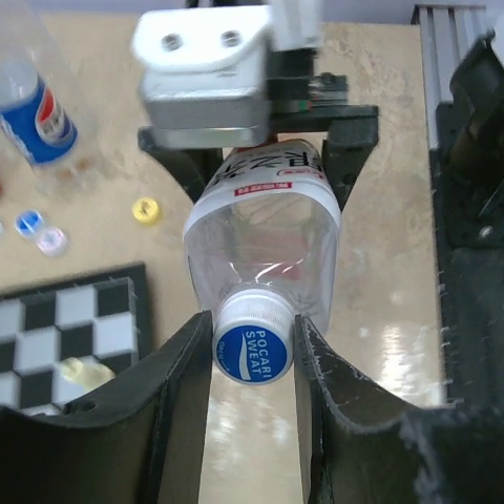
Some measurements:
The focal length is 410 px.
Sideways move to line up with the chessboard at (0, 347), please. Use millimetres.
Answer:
left 245 mm
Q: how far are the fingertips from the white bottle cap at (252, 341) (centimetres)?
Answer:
0.7 cm
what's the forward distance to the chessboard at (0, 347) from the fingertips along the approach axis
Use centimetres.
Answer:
10.8 cm
